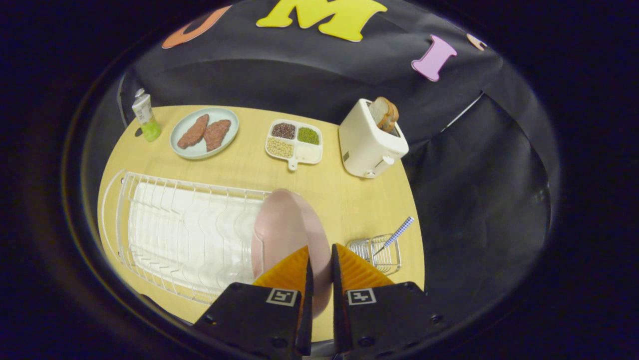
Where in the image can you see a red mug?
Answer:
Not in frame
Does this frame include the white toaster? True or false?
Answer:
True
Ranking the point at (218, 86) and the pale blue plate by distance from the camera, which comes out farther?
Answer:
The point at (218, 86)
